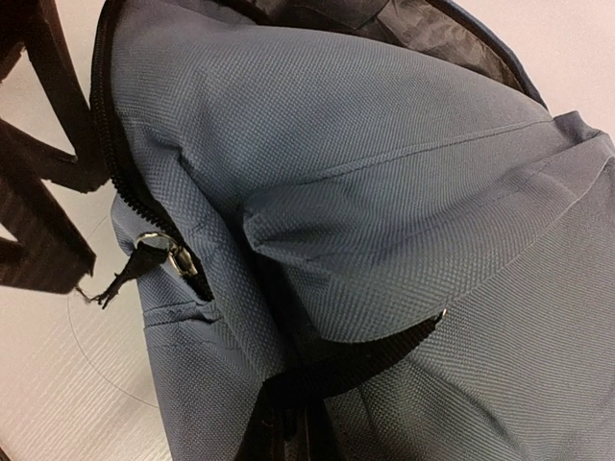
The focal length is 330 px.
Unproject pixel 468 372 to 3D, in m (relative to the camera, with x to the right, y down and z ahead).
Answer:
(0.057, 0.048, 0.096)

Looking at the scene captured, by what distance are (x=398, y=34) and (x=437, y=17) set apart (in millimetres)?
41

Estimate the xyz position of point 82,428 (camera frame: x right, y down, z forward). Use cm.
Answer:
(-13.1, 11.8, 14.4)

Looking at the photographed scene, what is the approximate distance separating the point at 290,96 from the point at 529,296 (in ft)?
0.410

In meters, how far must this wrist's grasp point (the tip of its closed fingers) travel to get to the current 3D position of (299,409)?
0.018

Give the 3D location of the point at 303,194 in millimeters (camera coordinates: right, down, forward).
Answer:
(1, -12, 104)

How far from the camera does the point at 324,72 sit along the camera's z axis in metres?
0.112

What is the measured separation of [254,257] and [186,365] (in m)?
0.050

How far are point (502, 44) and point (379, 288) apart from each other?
0.946 ft

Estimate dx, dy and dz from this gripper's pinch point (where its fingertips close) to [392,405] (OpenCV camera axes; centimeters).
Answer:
(2.6, 0.3, -0.3)

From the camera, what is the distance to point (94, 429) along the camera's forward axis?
14.6cm

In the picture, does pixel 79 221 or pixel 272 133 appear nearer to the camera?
pixel 272 133

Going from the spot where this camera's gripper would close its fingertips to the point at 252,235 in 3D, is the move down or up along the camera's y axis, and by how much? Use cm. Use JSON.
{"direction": "up", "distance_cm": 5.0}

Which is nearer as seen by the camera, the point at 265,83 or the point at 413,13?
the point at 265,83

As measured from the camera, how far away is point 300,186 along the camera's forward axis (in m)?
0.106

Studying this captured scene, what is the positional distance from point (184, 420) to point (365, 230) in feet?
0.306

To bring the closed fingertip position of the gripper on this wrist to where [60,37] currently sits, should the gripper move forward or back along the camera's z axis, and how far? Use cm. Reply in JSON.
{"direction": "back", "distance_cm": 1.9}

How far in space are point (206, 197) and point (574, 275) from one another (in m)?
0.175

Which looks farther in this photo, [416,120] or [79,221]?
[79,221]

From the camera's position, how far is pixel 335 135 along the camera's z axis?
0.112 meters

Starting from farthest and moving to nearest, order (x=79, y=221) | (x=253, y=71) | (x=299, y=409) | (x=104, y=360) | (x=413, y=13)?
1. (x=413, y=13)
2. (x=79, y=221)
3. (x=104, y=360)
4. (x=253, y=71)
5. (x=299, y=409)

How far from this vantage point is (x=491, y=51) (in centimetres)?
24.0

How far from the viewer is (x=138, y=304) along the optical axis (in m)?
0.183

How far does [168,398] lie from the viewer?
10.7 centimetres

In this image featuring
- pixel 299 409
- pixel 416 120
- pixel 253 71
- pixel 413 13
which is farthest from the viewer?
pixel 413 13

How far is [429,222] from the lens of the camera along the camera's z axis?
10.8 centimetres

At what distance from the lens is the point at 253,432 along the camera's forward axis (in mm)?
67
